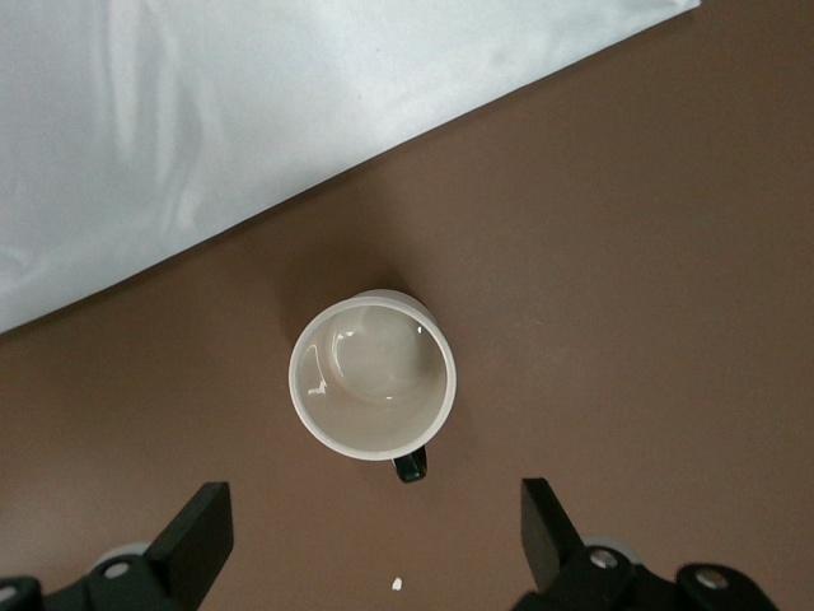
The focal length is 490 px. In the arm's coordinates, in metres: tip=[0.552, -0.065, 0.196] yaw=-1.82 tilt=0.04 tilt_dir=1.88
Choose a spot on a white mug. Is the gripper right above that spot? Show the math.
White mug: at (372, 369)
Spot straight below the gripper: (400, 354)
Error right in the picture ~ -0.021 m
Error up in the picture ~ -0.011 m
Picture right, in the arm's axes = (cos(yaw), sin(yaw)) = (cos(-1.82), sin(-1.82)) = (-0.247, -0.969)
Picture up, in the arm's axes = (-sin(yaw), cos(yaw)) = (0.969, -0.247)
Move = error right * picture right + error up * picture up = -0.021 * (-0.247, -0.969) + (-0.011) * (0.969, -0.247) = (-0.005, 0.023) m
Goal = tip + move = (0.552, -0.065) + (-0.005, 0.023) = (0.547, -0.042) m
Length of the move = sqrt((-0.005)**2 + 0.023**2) = 0.024 m
Lined up (within 0.02 m)? 0.024 >= 0.02, so no
